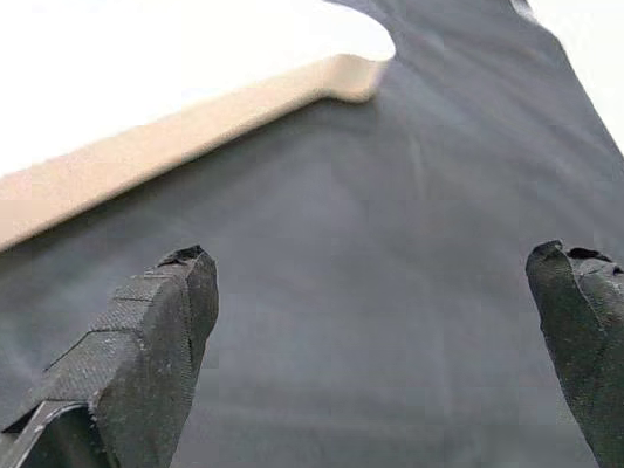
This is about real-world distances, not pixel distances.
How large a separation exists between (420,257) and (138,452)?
17.9 cm

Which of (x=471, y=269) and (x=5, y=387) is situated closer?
(x=5, y=387)

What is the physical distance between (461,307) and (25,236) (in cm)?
18.3

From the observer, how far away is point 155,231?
0.202 metres

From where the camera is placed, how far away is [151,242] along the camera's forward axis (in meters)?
0.198

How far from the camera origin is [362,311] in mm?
201

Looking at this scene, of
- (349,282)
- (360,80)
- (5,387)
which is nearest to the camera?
(5,387)

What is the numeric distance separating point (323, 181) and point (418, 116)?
0.375 ft

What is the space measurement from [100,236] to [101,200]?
0.015m

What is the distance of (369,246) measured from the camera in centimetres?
22.7

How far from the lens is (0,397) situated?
0.149 metres

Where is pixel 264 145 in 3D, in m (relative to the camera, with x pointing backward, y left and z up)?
(-0.254, 0.026, 0.048)

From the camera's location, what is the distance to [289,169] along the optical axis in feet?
0.813

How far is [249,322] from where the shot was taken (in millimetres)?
186

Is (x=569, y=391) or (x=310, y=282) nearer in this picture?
(x=569, y=391)

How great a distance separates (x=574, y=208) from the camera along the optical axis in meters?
0.300

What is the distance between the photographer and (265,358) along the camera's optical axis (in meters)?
0.178

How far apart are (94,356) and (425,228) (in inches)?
7.89

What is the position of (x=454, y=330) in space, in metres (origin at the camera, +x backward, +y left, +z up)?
(-0.206, -0.063, -0.042)

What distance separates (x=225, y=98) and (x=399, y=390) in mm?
147

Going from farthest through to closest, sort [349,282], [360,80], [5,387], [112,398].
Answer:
[360,80] > [349,282] > [5,387] > [112,398]

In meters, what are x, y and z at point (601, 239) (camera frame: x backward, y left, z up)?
(-0.287, -0.181, -0.003)

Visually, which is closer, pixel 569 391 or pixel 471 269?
pixel 569 391
